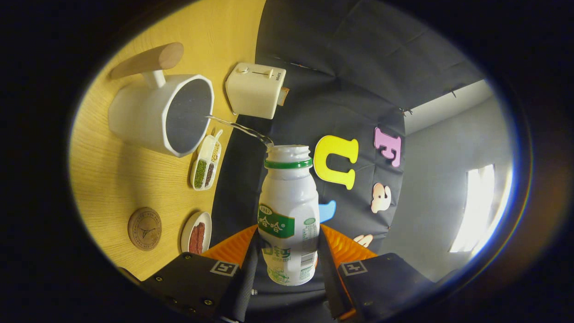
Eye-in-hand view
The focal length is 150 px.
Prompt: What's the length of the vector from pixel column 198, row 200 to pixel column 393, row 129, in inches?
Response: 62.0in

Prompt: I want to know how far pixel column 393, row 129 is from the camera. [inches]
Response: 45.2in

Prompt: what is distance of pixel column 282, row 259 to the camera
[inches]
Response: 3.9in

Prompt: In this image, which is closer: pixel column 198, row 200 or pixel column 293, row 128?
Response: pixel column 198, row 200

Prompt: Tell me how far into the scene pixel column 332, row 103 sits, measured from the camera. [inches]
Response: 40.2in

